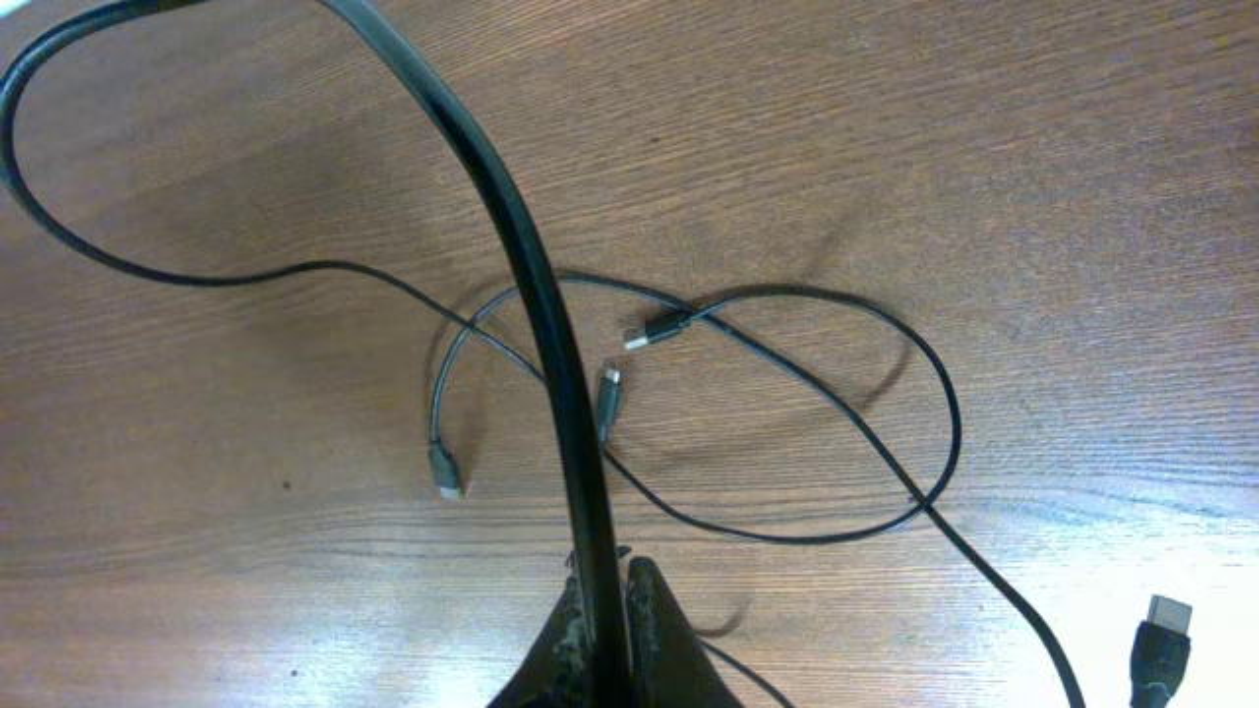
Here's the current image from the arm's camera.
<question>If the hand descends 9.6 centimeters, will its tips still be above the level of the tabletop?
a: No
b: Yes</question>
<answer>b: Yes</answer>
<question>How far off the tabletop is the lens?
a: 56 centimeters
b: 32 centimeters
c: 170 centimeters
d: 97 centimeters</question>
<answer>b: 32 centimeters</answer>
